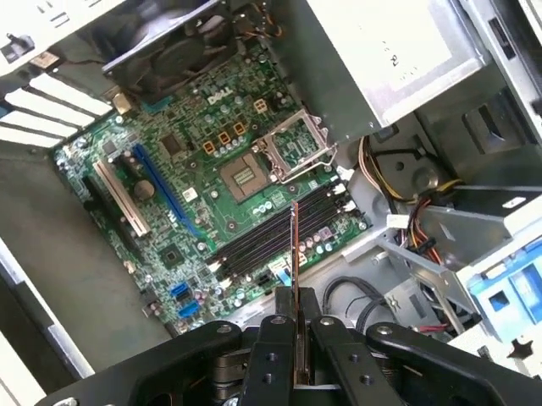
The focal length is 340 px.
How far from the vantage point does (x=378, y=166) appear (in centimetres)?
35.6

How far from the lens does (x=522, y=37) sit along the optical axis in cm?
19.9

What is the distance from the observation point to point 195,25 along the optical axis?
0.711 feet

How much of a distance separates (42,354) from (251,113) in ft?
0.87

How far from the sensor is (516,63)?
20.1 centimetres

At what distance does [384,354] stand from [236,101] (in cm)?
29.0

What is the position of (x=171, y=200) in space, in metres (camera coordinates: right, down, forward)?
(-0.103, -0.006, 0.343)

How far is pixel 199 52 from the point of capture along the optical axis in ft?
0.84

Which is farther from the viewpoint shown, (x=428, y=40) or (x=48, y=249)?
(x=48, y=249)

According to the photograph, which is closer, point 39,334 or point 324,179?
point 39,334

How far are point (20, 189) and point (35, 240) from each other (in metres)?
0.05

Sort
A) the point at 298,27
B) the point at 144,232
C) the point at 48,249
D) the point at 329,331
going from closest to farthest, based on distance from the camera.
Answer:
the point at 329,331, the point at 298,27, the point at 48,249, the point at 144,232

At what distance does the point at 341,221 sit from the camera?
359 millimetres

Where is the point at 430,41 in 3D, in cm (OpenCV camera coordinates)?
(10.0, -10.4, 20.8)

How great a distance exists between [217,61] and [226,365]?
0.852 feet

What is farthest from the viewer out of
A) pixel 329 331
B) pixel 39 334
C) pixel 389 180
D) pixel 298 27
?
pixel 389 180

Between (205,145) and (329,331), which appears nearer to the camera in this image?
(329,331)

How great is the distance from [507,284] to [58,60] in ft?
1.03

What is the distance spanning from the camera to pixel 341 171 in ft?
1.19

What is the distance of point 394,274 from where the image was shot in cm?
38.0

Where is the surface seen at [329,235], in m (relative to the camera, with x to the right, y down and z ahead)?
(0.061, 0.030, 0.353)

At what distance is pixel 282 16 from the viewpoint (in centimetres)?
25.9

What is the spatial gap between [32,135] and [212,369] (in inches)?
11.76
